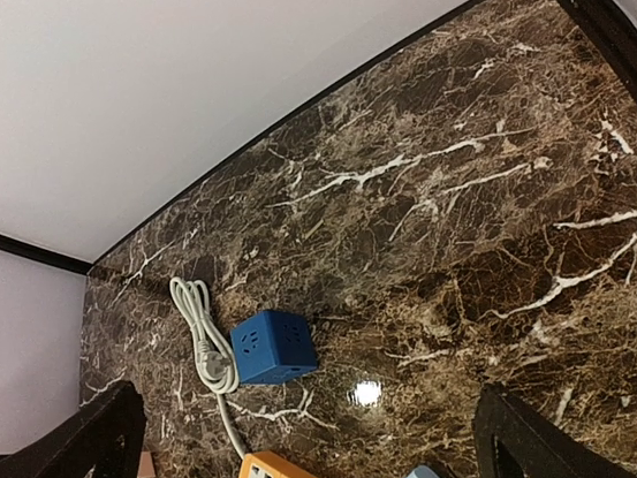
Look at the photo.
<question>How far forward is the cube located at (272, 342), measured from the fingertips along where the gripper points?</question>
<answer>20.0 centimeters</answer>
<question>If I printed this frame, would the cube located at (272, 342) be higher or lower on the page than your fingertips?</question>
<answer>Higher</answer>
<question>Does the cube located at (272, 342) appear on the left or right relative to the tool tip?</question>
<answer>Left</answer>
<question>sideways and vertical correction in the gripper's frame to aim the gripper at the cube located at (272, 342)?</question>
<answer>Left: 3.5 centimeters / down: 17.3 centimeters</answer>
